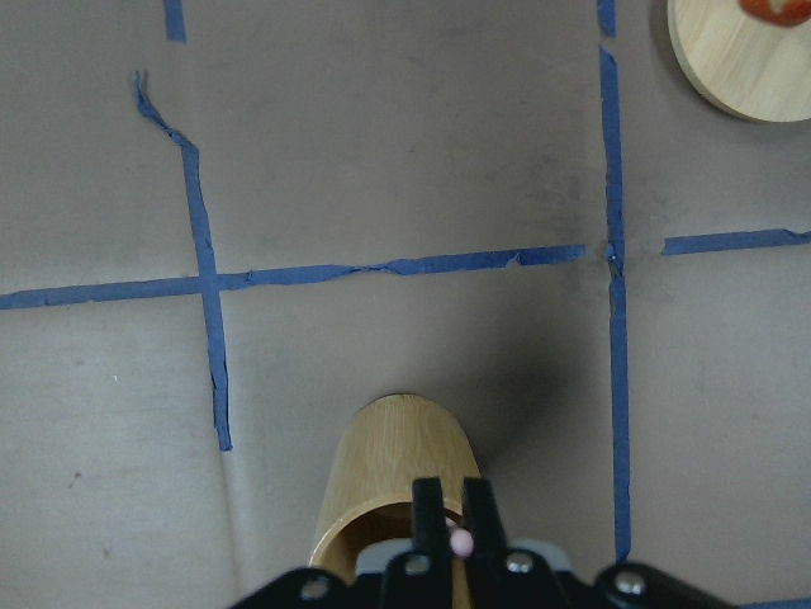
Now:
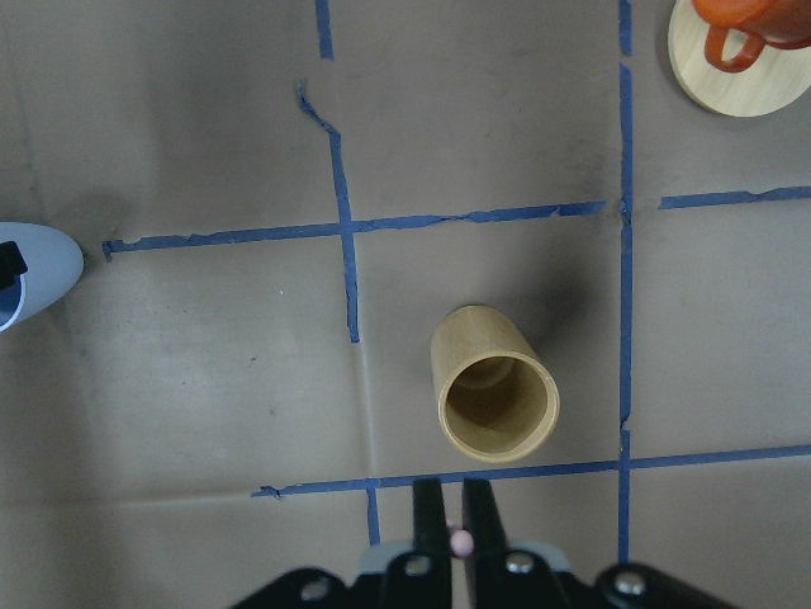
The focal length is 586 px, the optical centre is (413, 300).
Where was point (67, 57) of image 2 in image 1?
out of view
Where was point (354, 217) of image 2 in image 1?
[220, 268]
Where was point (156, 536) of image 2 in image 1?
out of view
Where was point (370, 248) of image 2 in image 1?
[245, 312]
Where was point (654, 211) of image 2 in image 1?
[655, 258]
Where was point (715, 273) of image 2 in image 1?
[745, 346]
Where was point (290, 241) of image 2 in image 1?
[128, 303]
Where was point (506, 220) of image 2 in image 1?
[442, 271]
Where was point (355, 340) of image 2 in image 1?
[226, 447]
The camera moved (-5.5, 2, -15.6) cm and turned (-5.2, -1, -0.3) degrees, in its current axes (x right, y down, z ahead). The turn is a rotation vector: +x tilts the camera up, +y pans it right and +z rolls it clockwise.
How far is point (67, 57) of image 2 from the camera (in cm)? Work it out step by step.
Match in image 1: out of view, so can't triangulate
Depth ≈ 46.1 cm
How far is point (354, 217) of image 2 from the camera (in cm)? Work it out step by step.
Match in image 1: (220, 268)
Lens distortion: small
Without the rotation = (220, 268) rotated by (5.2, 1, 0.3) degrees = (230, 214)
Disparity in x = 230 - 354 = -124 px
Pixels from centre = 230 - 413 = -183 px
Depth = (focal length * move right - pixels from centre * move ahead) / disparity = (586 * (-5.5) - (-183) * (-15.6)) / (-124) = (-3223 - 2854.8) / (-124) = -6077.8 / (-124) = 49.0 cm
